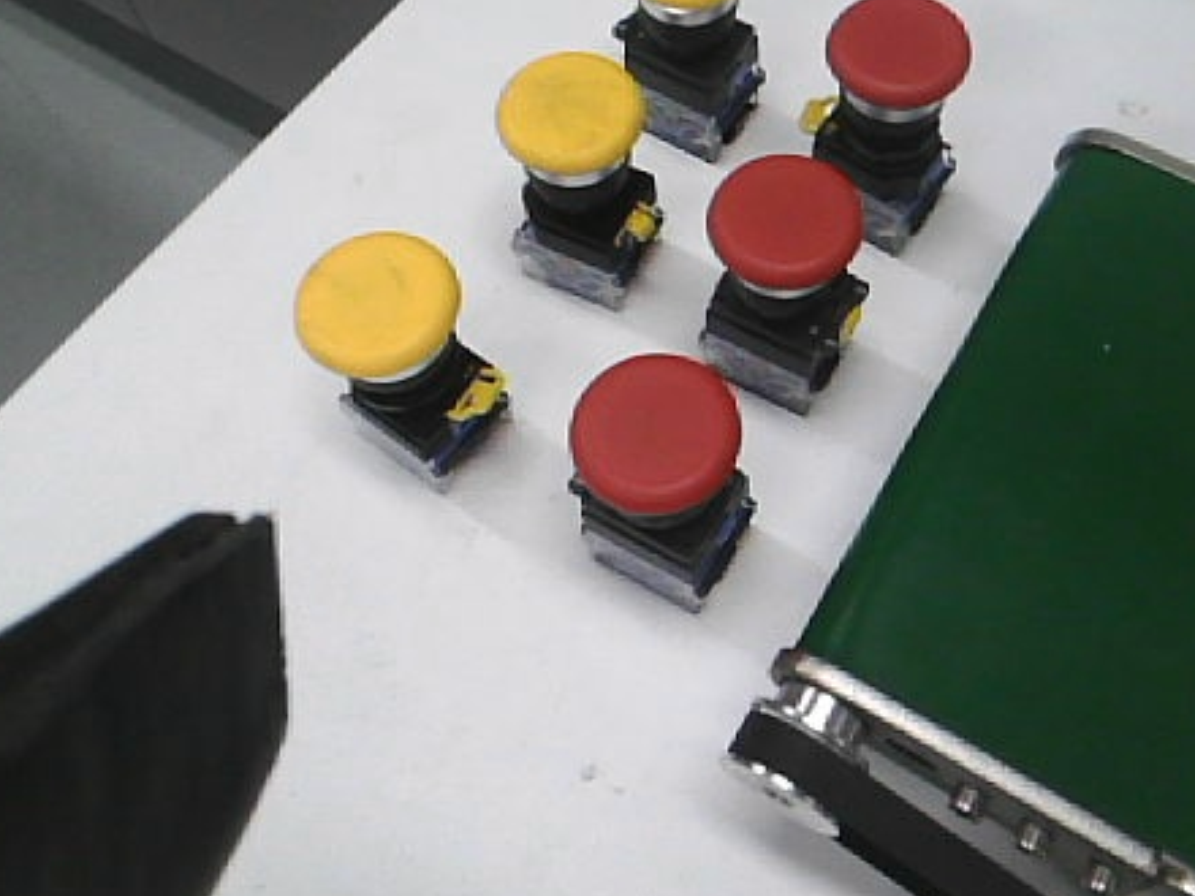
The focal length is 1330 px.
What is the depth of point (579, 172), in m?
0.332
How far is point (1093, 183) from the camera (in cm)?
33.2
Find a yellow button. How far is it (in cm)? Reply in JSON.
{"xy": [378, 302], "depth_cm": 30.8}
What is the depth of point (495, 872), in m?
0.315
